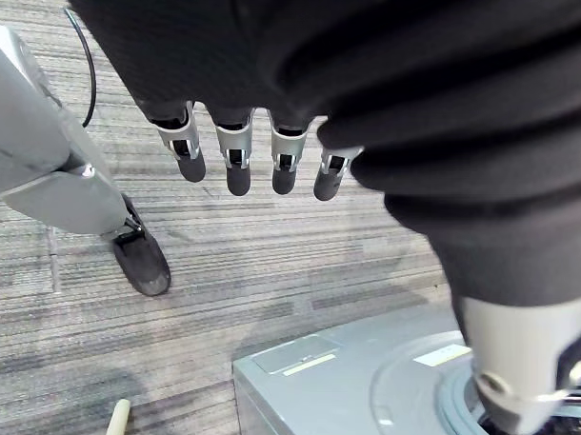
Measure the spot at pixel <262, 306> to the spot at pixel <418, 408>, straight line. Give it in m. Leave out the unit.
0.356
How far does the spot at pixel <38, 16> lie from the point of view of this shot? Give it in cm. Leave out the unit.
50.0
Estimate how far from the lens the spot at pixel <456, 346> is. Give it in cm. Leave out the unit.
38.8
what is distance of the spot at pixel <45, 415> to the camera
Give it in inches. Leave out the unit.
17.6
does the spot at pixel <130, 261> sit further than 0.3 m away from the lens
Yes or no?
yes
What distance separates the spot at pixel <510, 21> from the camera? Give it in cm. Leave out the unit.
3.8
